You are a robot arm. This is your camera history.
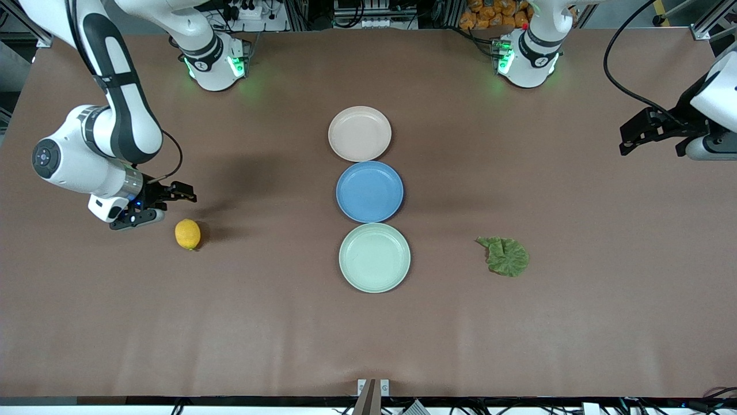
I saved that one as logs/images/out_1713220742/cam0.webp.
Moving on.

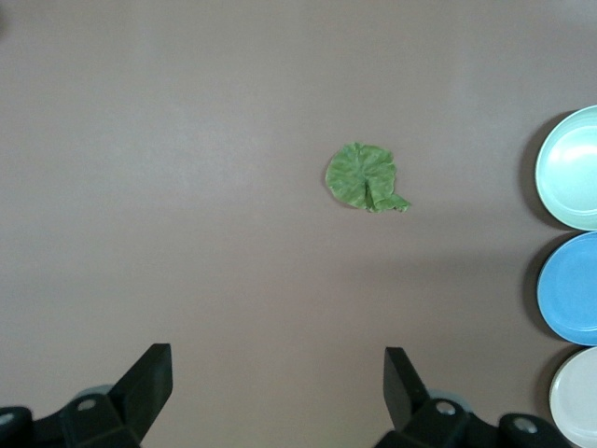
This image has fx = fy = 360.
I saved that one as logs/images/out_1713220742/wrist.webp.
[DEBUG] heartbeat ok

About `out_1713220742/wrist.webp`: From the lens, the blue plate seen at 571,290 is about 23.7in away.
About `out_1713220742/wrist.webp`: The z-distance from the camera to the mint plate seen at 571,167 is 23.0in.
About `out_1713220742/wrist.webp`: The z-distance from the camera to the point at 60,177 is 24.5in.
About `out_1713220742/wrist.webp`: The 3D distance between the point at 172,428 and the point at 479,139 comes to 29.9in.
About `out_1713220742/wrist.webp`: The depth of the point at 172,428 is 26.8in.
